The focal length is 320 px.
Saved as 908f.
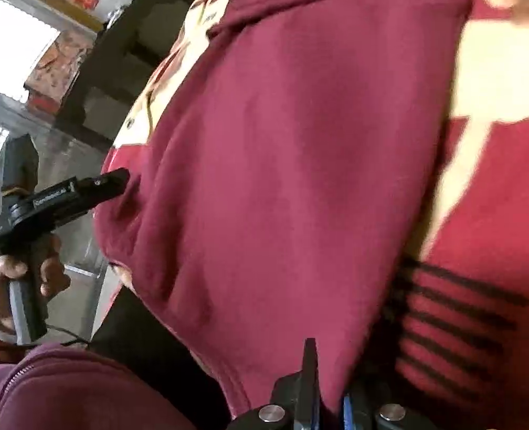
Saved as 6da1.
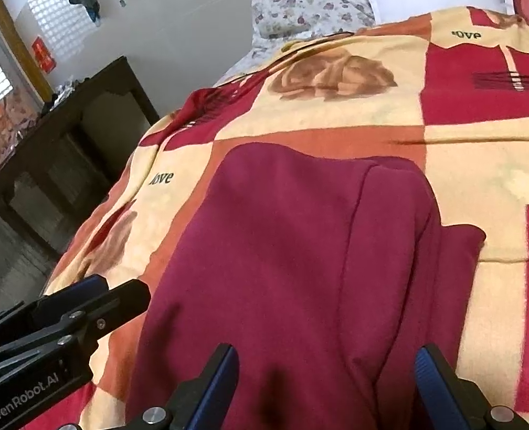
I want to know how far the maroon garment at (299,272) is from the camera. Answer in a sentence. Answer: From where the picture was taken, the maroon garment at (299,272) is about 18.1 cm away.
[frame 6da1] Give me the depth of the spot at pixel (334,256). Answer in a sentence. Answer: The spot at pixel (334,256) is at a depth of 18.0 cm.
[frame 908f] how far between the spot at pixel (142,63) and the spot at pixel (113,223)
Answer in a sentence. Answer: In the real scene, the spot at pixel (142,63) and the spot at pixel (113,223) are separated by 246.2 cm, point to point.
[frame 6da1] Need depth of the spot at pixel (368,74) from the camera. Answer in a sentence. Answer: The z-distance from the camera to the spot at pixel (368,74) is 41.6 cm.
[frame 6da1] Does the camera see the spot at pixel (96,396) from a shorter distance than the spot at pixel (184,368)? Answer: no
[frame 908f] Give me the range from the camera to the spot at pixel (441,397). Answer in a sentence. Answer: The z-distance from the camera to the spot at pixel (441,397) is 8.1 cm.
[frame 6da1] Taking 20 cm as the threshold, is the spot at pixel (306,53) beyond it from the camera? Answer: yes
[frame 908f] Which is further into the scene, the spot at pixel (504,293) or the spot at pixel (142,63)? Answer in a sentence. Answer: In terms of distance to the camera, between the spot at pixel (504,293) and the spot at pixel (142,63) the larger belongs to the spot at pixel (142,63).
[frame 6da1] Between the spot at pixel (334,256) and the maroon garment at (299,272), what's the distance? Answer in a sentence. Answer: Going straight from the spot at pixel (334,256) to the maroon garment at (299,272) covers 2.2 cm.
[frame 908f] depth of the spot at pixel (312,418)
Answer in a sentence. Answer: The z-distance from the camera to the spot at pixel (312,418) is 7.1 cm.
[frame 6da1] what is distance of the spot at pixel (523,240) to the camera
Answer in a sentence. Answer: In camera coordinates, the spot at pixel (523,240) has a depth of 16.7 cm.
